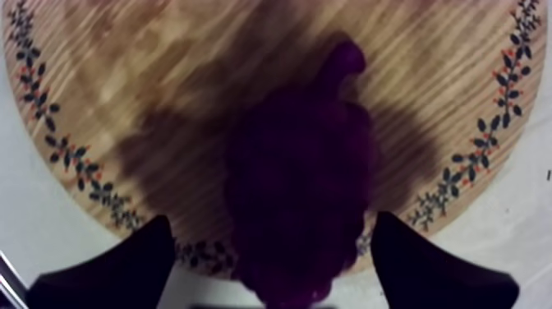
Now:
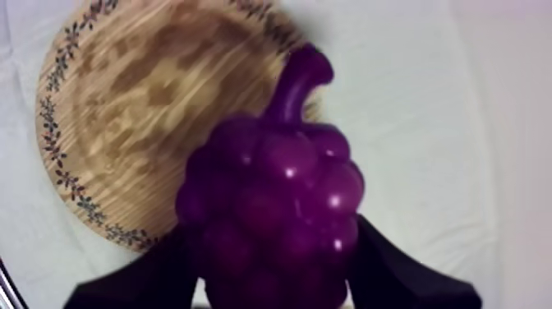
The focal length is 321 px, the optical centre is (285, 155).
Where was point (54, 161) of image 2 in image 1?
[40, 120]
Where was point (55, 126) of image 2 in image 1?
[36, 53]
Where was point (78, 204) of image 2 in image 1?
[91, 196]
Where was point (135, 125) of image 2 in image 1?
[196, 32]
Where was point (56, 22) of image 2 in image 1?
out of view
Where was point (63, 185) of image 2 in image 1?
[61, 163]
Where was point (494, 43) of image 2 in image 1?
out of view
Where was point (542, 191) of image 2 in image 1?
out of view
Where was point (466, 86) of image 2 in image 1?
out of view
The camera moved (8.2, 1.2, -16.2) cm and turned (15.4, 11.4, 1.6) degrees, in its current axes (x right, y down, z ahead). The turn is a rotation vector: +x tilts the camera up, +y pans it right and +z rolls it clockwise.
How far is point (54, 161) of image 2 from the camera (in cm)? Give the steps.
Match in image 1: (40, 120)
Lens distortion: too large to triangulate
Depth ~ 27.1 cm
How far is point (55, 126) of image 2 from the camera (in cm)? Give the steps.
Match in image 1: (36, 53)
Lens distortion: too large to triangulate
Depth ~ 26.9 cm
